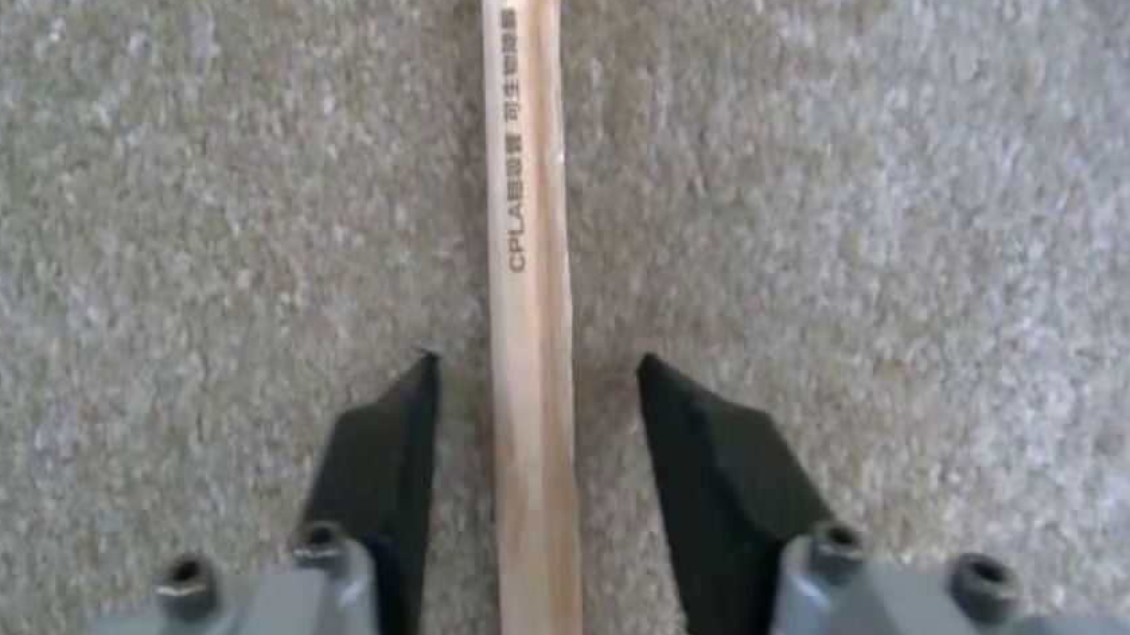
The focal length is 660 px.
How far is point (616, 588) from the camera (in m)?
0.135
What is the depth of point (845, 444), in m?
0.137
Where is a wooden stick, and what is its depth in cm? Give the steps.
Pixel: (526, 199)
Opposite edges: (491, 383), (571, 381)
Size in pixels = √((571 − 491)² + (383 − 381)²) = 80 px
Physical size ≈ 1.5 cm
Distance = focal length × physical size ÷ size in pixels = 660 × 1.5 ÷ 80 = 12.4 cm
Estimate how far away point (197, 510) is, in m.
0.130
